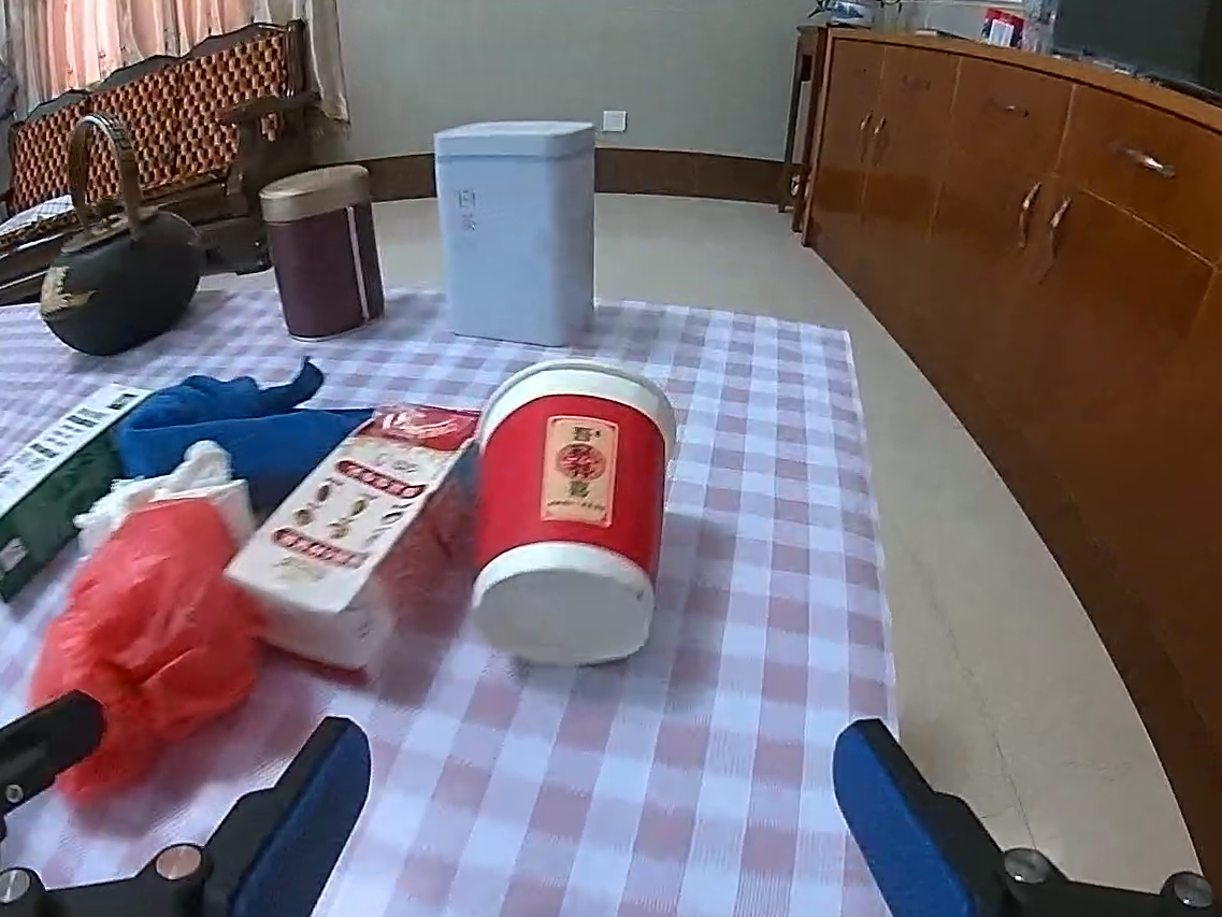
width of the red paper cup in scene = 2.2 inches
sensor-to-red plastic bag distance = 6.2 inches
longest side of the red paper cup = 3.8 inches
